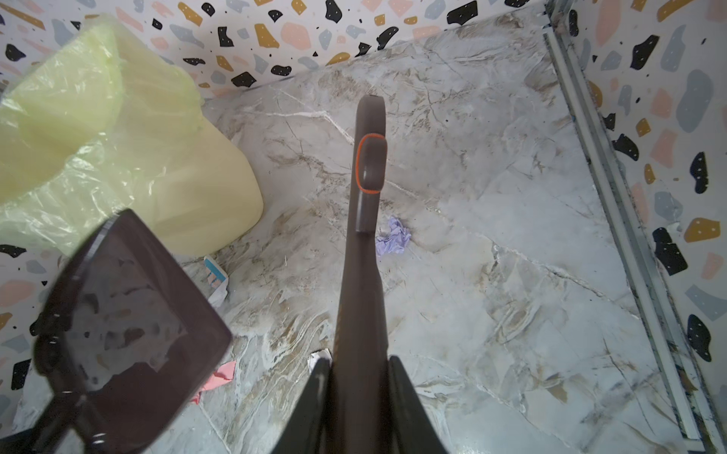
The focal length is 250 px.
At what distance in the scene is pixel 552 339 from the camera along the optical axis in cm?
32.5

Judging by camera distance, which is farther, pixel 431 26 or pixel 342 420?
pixel 431 26

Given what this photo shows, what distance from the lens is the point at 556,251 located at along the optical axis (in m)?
0.351

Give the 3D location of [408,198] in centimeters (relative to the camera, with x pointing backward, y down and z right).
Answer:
(-43.0, -4.2, 8.5)

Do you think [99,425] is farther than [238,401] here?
No

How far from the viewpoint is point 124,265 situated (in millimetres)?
221

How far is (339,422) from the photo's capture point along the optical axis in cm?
6.9

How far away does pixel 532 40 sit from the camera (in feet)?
1.467

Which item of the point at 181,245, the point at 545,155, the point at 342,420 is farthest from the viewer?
the point at 181,245

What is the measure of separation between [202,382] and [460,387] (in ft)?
1.001

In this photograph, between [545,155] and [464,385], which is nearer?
[464,385]

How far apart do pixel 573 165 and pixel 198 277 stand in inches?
26.13

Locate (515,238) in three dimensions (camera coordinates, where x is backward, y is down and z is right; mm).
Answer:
(-369, 18, 227)

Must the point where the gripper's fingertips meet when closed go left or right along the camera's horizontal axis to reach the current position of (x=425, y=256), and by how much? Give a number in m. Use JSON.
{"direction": "right", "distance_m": 0.106}

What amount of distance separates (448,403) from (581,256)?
10.02 inches

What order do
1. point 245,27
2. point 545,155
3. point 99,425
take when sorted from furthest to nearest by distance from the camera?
point 245,27 → point 545,155 → point 99,425

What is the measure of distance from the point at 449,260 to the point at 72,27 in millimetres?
806

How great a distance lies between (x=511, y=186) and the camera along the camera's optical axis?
0.390 m

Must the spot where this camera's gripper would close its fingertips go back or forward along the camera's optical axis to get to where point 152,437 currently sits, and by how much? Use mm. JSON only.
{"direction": "forward", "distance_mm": 102}

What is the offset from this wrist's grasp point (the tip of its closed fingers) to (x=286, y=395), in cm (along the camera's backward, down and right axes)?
(-30.0, 19.6, -11.0)

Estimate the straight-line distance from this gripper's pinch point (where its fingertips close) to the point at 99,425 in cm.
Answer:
25.8

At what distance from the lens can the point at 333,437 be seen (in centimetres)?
6.7

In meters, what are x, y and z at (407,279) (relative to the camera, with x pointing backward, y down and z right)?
(-0.394, 0.079, 0.077)

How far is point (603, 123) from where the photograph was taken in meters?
0.424

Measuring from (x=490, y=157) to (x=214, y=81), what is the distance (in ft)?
2.095

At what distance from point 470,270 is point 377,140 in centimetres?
30.7

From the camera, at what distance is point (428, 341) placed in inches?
14.27
